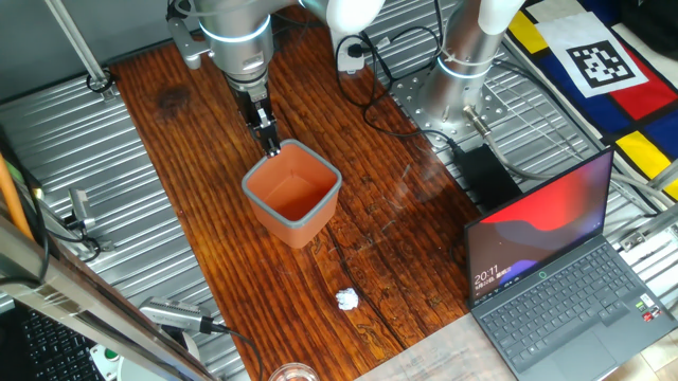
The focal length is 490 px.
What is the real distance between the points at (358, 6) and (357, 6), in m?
0.002
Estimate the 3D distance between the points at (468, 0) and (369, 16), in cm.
36.2
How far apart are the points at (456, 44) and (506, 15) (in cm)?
11.9
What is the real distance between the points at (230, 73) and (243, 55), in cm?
4.8
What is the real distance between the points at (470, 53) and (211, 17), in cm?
58.2
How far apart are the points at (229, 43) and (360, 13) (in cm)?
19.5
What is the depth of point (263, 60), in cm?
73.9
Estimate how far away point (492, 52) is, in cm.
102.9
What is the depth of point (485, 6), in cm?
89.3
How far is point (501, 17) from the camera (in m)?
0.93
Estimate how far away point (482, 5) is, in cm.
89.6
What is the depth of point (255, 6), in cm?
64.8
